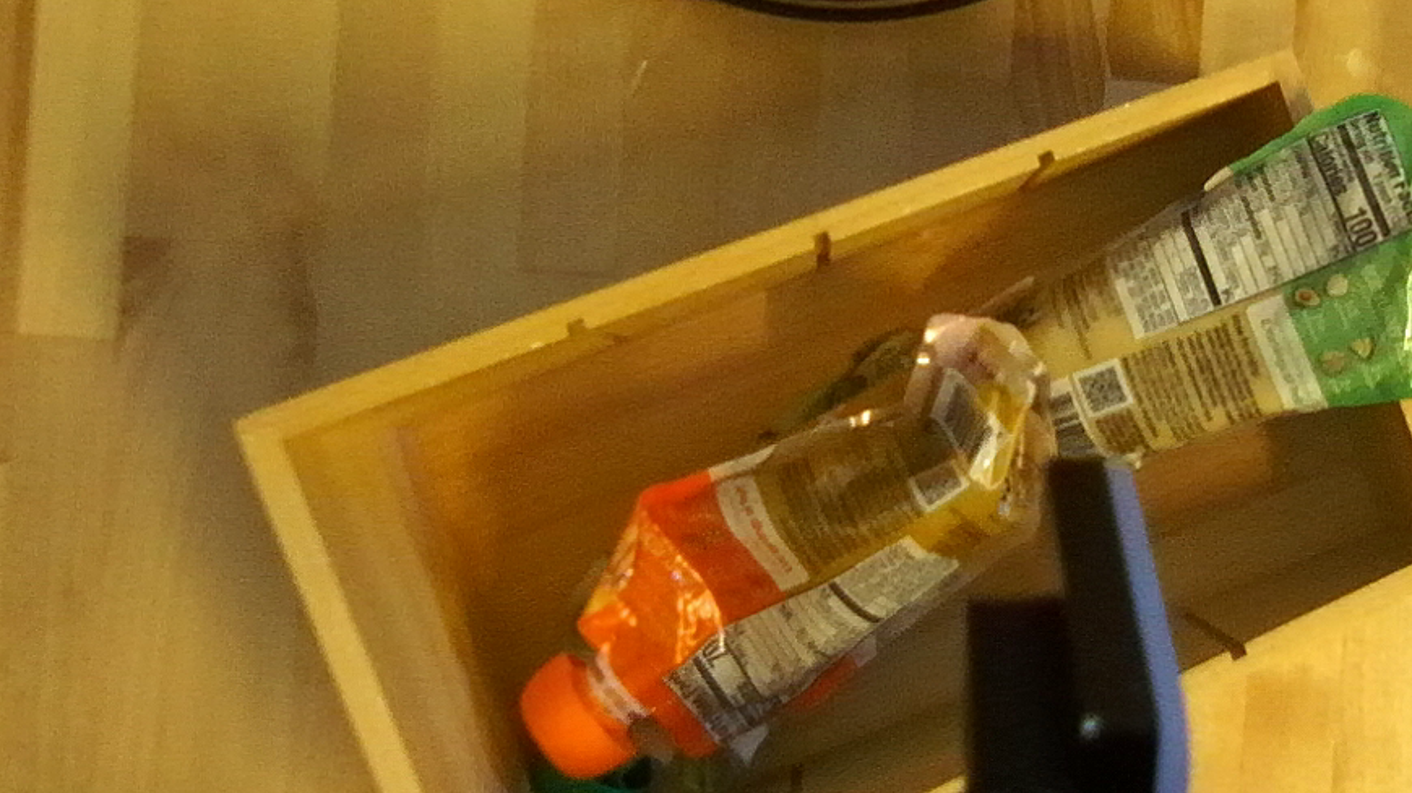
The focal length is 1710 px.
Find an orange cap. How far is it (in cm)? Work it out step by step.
Location: (580, 738)
Opposite edges: (536, 670), (604, 774)
Span in pixels = √((604 - 536)² + (774 - 670)²) = 124 px
Actual span ≈ 3.2 cm
Distance = focal length · actual span / span in pixels = 1710 · 3.2 / 124 = 44.1 cm
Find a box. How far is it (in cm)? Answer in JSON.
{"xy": [450, 471], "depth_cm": 48.5}
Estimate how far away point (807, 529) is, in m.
0.426
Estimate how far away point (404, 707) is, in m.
0.382
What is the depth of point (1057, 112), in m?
0.507
